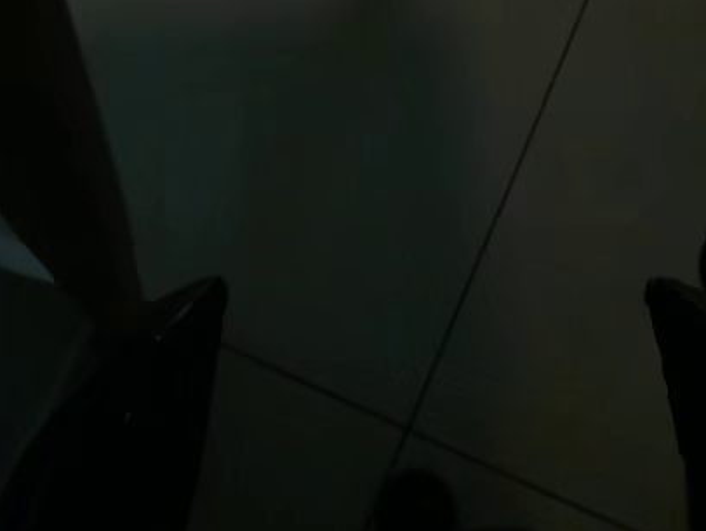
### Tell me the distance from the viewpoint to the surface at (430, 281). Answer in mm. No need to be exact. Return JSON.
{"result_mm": 675}

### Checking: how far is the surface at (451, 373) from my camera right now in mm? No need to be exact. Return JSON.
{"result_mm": 664}

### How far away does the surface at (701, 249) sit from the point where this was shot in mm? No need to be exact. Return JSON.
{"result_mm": 683}

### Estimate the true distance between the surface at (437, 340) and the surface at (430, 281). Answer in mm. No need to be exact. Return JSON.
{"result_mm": 56}

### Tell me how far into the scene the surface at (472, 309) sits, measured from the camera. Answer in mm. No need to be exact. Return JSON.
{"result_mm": 674}

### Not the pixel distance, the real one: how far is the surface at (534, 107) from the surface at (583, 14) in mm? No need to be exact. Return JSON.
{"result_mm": 122}

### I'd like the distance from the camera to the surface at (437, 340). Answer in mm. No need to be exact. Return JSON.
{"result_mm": 665}

